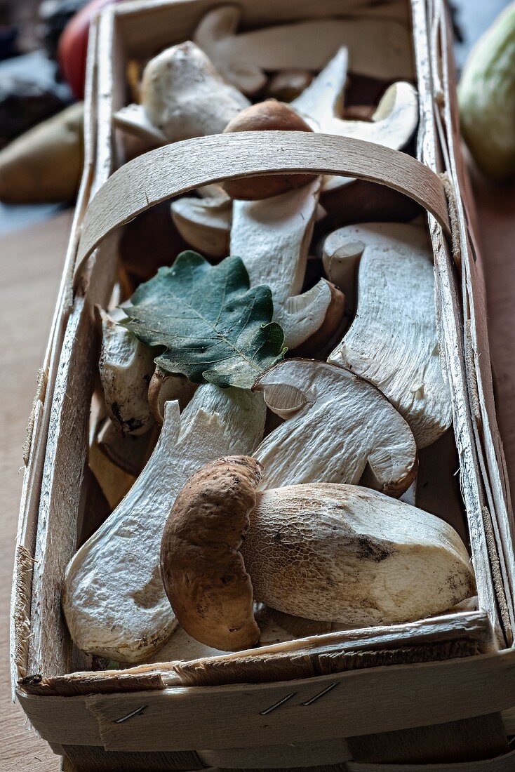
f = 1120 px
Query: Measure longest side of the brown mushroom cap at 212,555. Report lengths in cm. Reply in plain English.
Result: Approximately 7 cm.
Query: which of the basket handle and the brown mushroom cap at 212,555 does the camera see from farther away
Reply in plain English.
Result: It would be the basket handle.
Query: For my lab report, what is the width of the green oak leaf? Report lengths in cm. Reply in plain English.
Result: Best guess: 6 cm.
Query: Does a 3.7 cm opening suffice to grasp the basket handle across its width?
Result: Yes.
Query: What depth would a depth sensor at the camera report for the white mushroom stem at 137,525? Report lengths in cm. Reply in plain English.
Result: I'd estimate 50 cm.
